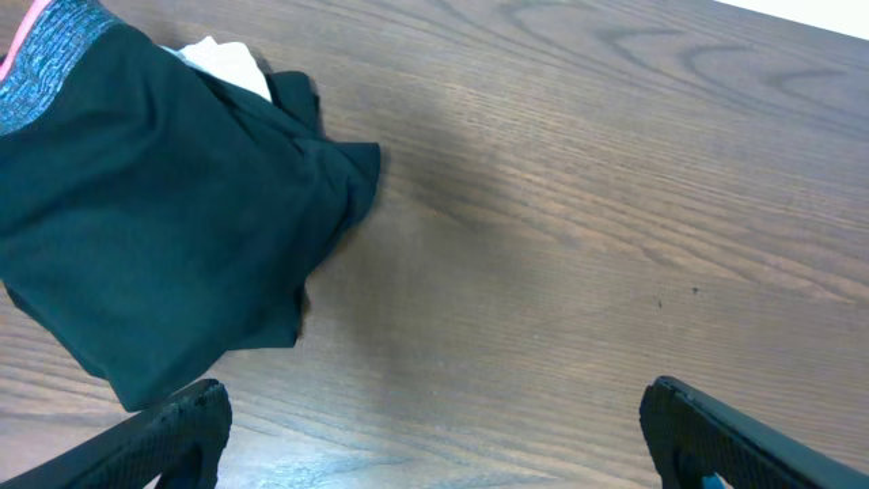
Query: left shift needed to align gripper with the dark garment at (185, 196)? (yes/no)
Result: yes
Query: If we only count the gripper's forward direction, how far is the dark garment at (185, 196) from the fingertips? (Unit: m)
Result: 0.16m
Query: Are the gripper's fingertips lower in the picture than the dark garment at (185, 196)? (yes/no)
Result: yes
